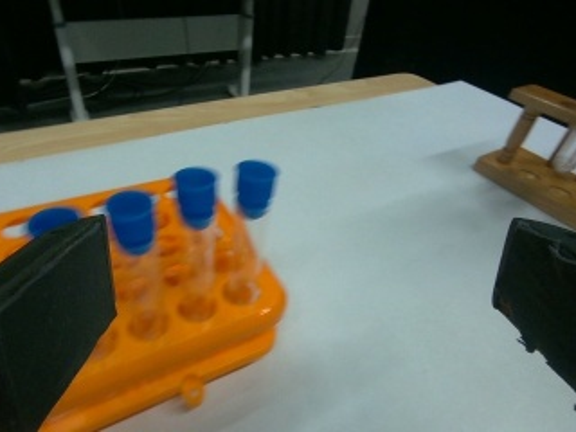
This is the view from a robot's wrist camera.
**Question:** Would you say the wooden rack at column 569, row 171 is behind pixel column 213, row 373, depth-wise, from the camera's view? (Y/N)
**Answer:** Y

